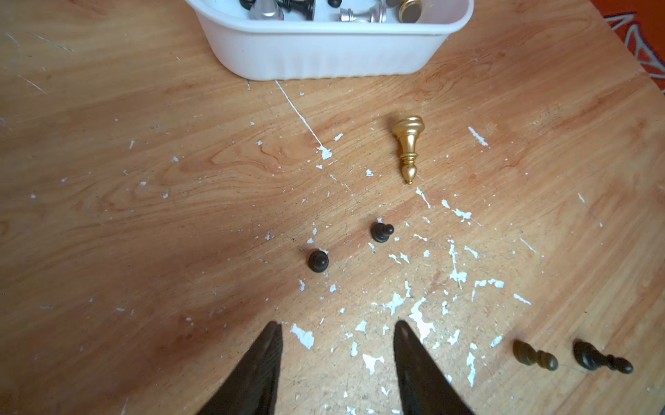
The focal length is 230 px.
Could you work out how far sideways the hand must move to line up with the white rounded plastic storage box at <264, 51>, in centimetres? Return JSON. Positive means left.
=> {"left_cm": 5.5}
